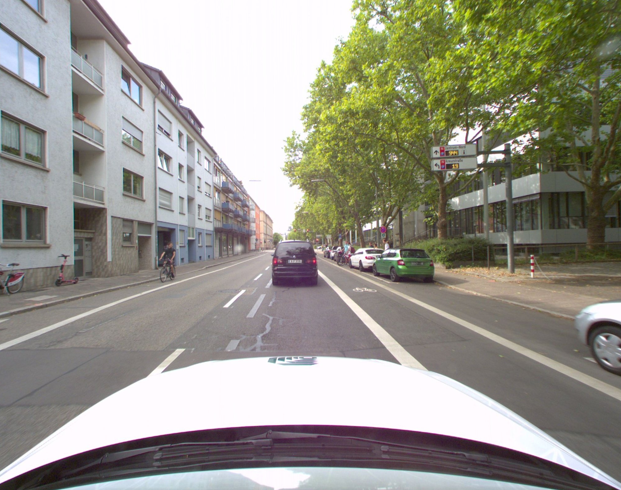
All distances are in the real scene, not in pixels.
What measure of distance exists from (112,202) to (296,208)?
5660 cm

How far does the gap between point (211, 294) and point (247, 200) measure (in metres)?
55.6

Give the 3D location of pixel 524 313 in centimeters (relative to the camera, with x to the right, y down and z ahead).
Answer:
(489, 155, 736)

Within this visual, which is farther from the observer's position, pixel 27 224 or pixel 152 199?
pixel 152 199

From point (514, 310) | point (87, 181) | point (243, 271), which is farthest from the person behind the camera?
point (243, 271)

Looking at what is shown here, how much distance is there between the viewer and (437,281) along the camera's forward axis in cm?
1307

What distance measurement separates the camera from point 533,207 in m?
27.8

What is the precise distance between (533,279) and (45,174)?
18913 mm

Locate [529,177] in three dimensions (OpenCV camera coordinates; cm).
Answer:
(1900, -590, 2782)

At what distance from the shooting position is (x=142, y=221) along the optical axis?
1805cm

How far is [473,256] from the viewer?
16476 millimetres

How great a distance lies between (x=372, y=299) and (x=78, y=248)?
13764 mm

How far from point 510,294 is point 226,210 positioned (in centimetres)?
3583

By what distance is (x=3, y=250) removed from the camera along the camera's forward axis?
8918 millimetres

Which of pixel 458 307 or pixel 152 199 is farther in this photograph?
pixel 152 199

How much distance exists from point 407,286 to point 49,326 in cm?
1091

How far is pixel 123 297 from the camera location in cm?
927

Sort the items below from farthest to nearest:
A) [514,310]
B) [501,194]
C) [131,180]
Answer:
[501,194] > [131,180] > [514,310]

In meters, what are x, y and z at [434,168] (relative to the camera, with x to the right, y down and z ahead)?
(5.18, -3.24, 13.18)

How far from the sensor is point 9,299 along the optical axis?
8152 millimetres

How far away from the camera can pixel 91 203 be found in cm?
1331

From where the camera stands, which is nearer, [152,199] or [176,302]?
[176,302]

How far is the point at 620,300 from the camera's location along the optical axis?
401cm
